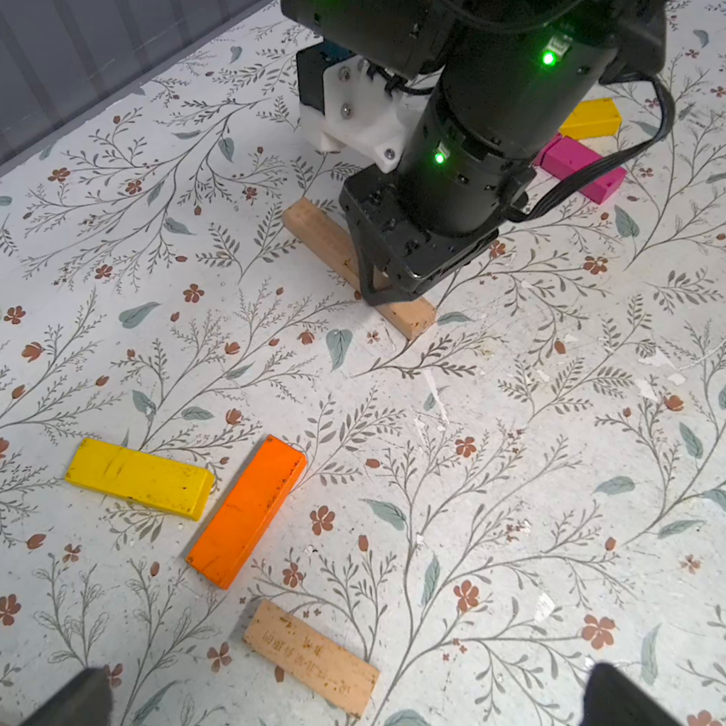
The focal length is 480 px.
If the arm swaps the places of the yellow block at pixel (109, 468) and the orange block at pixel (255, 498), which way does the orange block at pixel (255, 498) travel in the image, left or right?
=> left
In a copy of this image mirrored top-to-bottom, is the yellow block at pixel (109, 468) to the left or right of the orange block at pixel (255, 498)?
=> left
